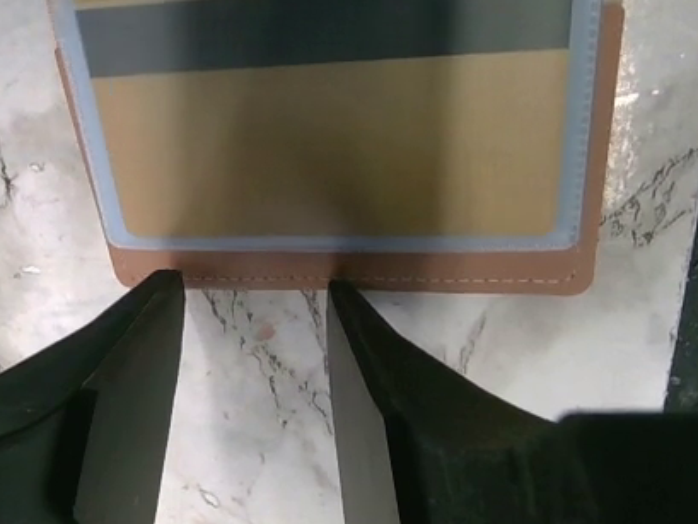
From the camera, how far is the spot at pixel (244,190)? Depth: 132 mm.
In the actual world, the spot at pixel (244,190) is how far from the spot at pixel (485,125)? Looks like 48 mm.
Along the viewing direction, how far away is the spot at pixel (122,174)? I'd say 132 mm.
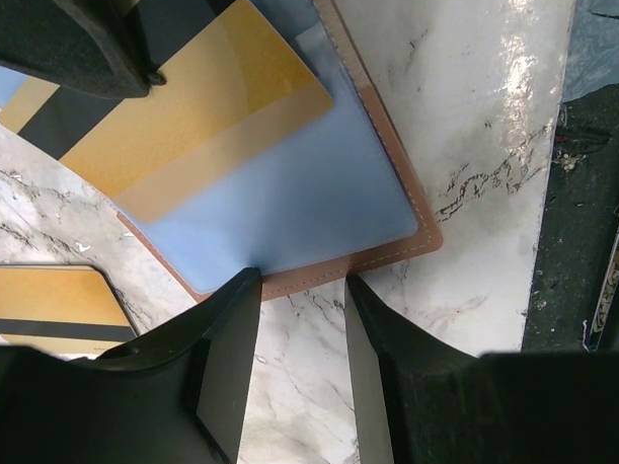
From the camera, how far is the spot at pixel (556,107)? Depth: 102 mm.
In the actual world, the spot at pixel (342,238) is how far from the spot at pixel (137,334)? Looks like 124 mm.
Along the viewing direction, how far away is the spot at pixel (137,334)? I'd say 196 mm.
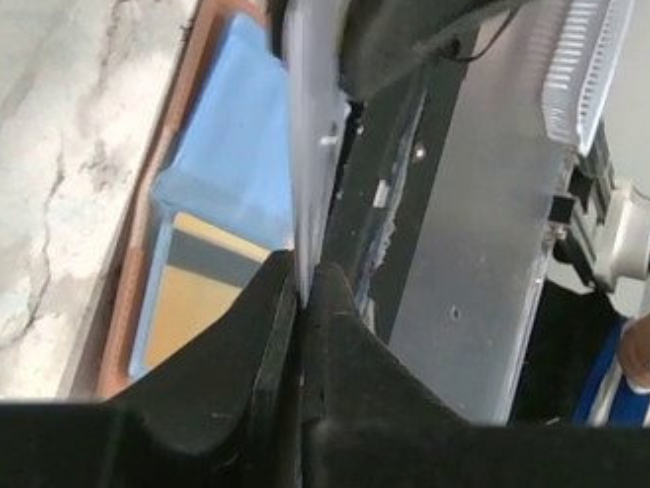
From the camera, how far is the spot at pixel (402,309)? Depth: 516 mm.
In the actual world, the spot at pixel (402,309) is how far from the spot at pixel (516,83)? Looks like 247 mm.
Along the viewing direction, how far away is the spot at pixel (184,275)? I'd say 275 mm.
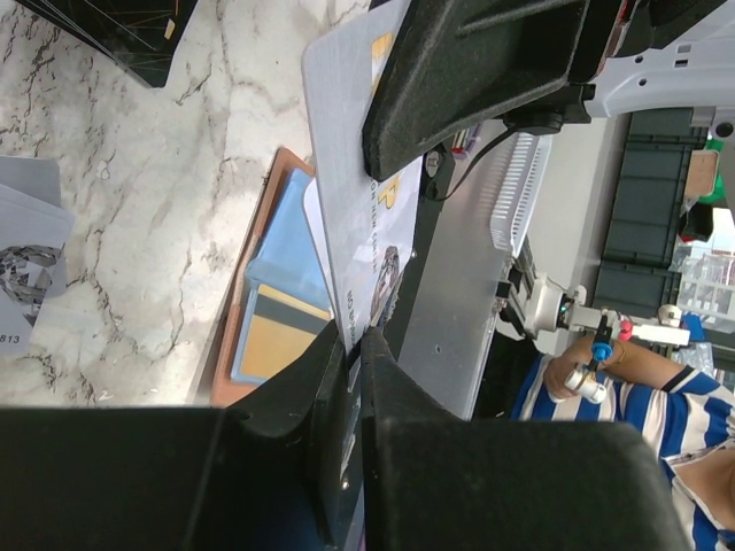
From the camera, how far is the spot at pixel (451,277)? Depth: 616 mm.
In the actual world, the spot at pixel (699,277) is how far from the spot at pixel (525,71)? Looks like 2519 mm.
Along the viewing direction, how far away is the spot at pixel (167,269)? I'd say 223 mm.
